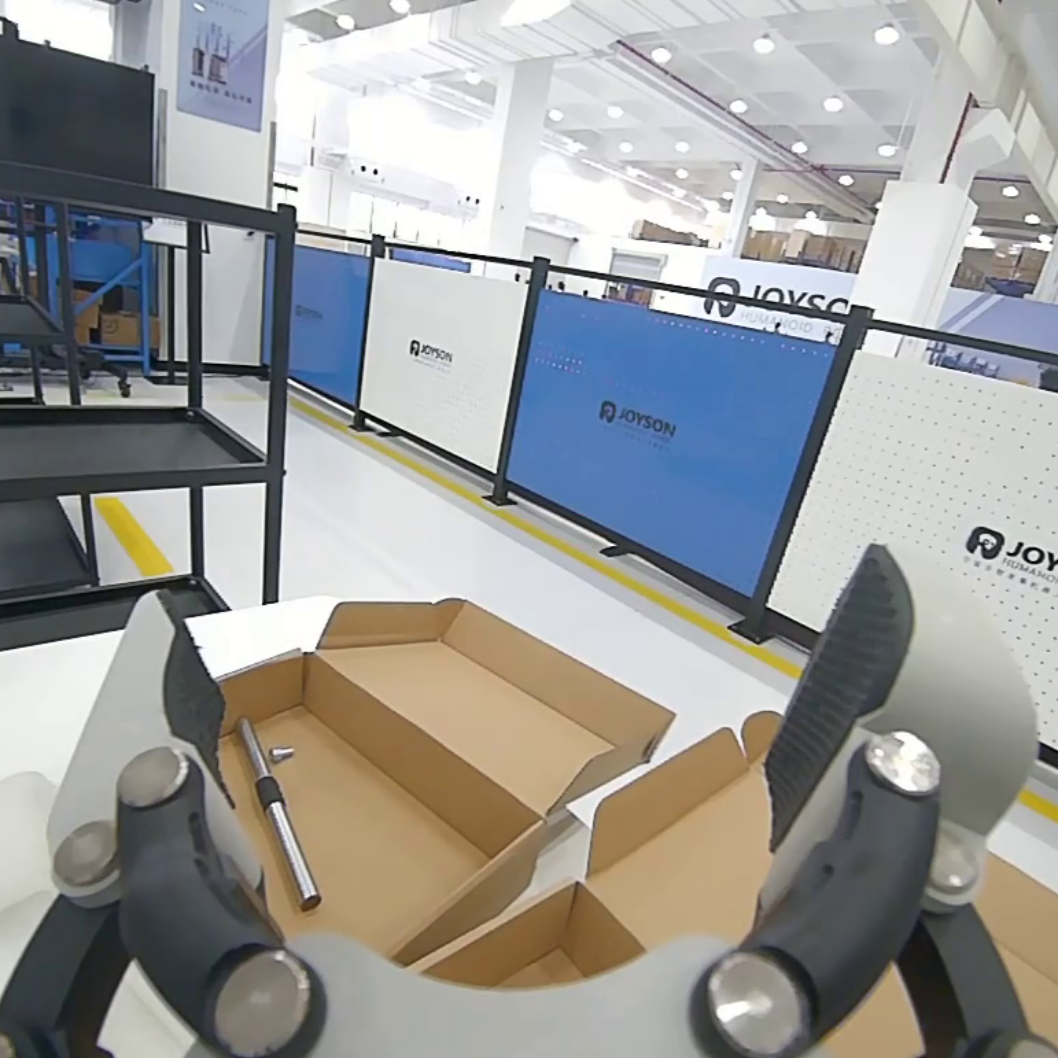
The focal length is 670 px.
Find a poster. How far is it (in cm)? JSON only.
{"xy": [225, 18], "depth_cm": 250.7}
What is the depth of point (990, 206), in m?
5.435
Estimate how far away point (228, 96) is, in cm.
260.9
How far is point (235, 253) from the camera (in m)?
3.563
